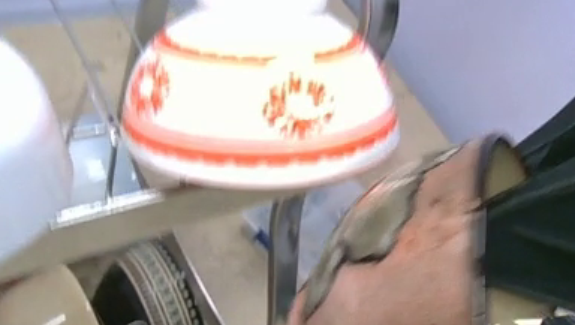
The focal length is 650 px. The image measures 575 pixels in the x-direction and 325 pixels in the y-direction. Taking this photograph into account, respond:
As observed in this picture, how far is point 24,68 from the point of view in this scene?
21.8 centimetres

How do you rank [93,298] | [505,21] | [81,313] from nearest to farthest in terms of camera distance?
1. [81,313]
2. [93,298]
3. [505,21]

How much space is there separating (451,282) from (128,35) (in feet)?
2.40

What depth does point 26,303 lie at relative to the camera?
445 mm

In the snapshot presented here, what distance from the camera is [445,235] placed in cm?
13.7

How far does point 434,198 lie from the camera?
0.484ft

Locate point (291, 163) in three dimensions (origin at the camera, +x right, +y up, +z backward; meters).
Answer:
(0.002, -0.001, -0.226)

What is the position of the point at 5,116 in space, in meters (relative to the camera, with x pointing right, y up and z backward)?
(-0.080, 0.013, -0.201)

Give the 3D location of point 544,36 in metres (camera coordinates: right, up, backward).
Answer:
(0.316, 0.156, -0.770)

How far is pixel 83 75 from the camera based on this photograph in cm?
74.9

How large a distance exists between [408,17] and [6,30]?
515 millimetres

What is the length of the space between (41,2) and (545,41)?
1.940 feet

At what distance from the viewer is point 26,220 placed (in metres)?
0.21

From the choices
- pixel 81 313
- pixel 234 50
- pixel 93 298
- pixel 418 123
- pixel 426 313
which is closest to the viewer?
pixel 426 313

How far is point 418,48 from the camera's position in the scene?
3.090 feet

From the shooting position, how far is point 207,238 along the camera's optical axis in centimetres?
67.2

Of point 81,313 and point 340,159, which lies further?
point 81,313

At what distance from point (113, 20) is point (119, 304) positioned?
43.9 centimetres

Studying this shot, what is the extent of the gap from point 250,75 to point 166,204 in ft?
0.20

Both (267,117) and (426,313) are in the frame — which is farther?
(267,117)

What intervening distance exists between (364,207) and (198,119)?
0.08 metres

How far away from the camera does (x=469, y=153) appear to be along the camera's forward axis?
156 mm

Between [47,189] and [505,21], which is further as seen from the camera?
[505,21]
